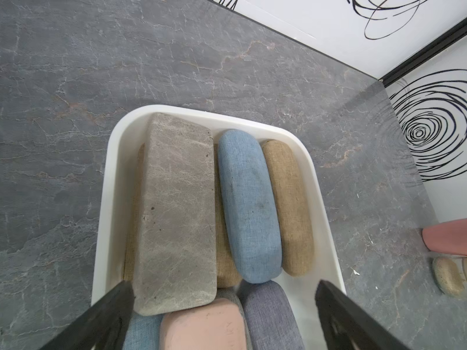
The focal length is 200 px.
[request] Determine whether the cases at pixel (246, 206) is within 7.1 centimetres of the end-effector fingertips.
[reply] no
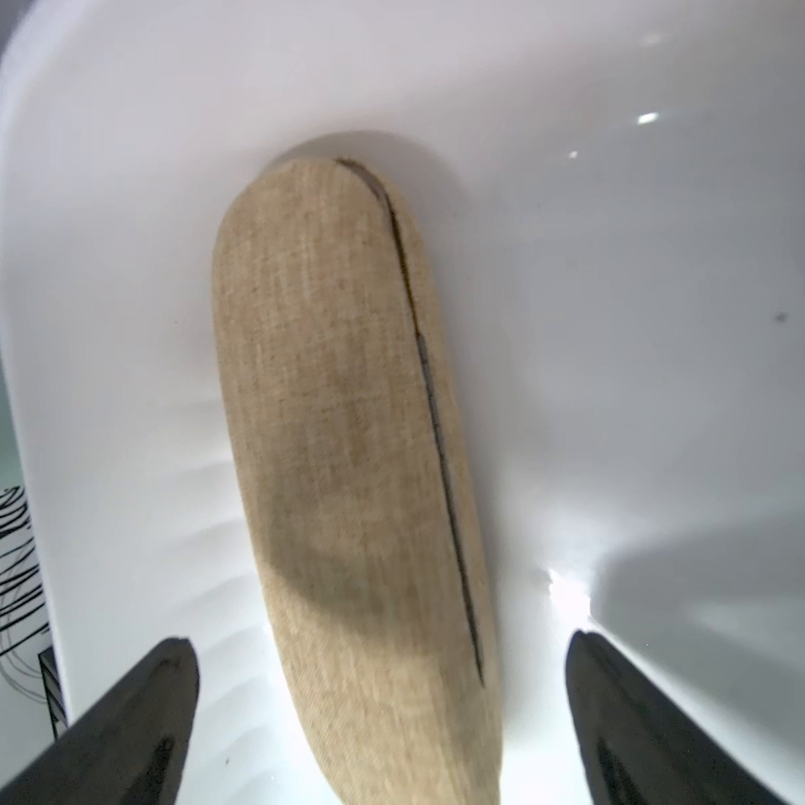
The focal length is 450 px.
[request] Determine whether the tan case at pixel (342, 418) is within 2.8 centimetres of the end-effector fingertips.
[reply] no
